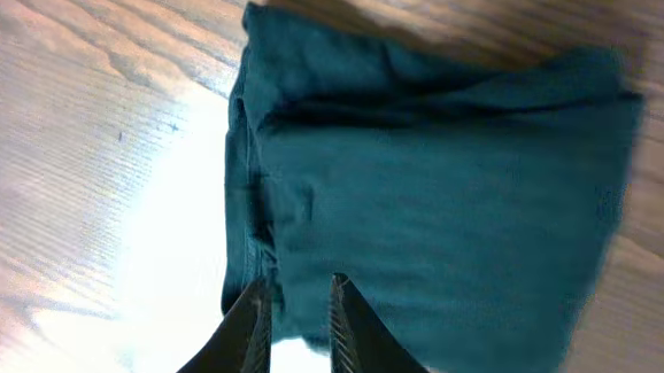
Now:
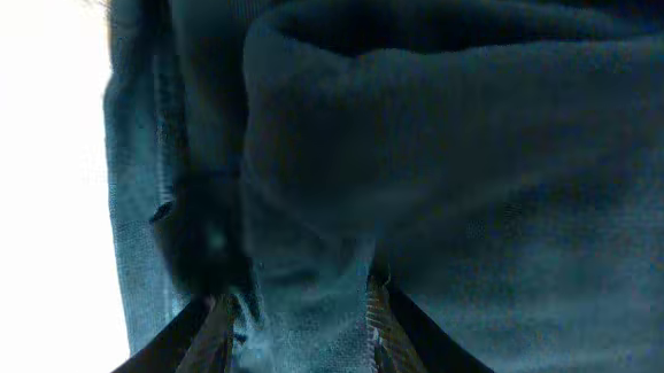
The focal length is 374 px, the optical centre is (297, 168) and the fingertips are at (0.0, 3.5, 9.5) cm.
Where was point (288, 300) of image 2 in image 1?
[284, 235]
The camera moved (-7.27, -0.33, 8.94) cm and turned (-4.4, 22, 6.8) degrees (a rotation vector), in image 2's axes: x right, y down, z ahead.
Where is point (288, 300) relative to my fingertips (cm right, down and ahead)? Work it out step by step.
In image 1: (284, 235)
Lens distortion: small
Corrected for the turn = (284, 235) rotated by (4.4, -22, -6.8) degrees = (139, 220)
Parallax in x = 139 − 288 = -149 px
Pixels from centre = 139 − 297 = -158 px
Depth = (focal length × move right − pixels from centre × move ahead) / parallax = (374 × (-7.27) − (-158) × 8.94) / (-149) = (-2718.98 − (-1412.52)) / (-149) = -1306.46 / (-149) = 8.8 cm
Right of the camera = (x − centre x) × depth / focal length = (288 − 297) × 8.8 / 374 = -0.2 cm
Down from the camera = (y − centre y) × depth / focal length = (300 − 168) × 8.8 / 374 = 3.1 cm
Offset = (right, down, depth) − fingertips = (-0.2, 3.1, 8.8) − (0.0, 3.5, 9.5) = (-0.2, -0.4, -0.7) cm
Would closing now pinch that exact spot? yes
